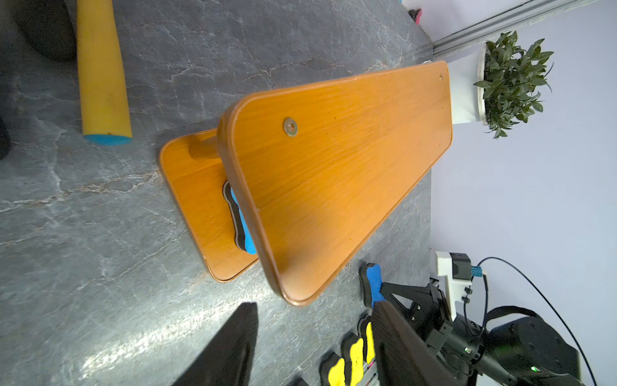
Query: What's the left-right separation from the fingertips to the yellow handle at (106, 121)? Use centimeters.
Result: Left 13.4 centimeters.
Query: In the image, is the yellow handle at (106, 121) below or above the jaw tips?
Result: Above.
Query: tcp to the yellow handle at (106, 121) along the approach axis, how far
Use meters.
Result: Roughly 0.083 meters.
